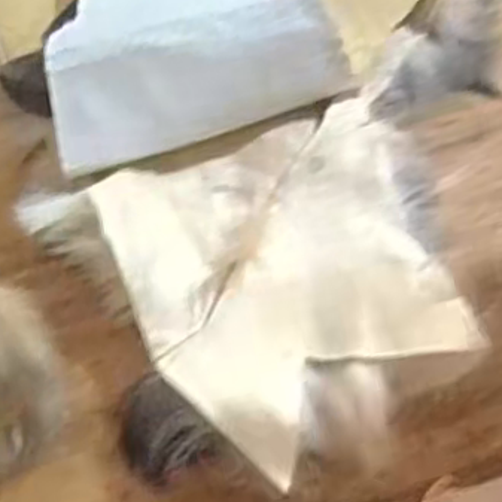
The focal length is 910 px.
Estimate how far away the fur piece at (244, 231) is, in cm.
34.8
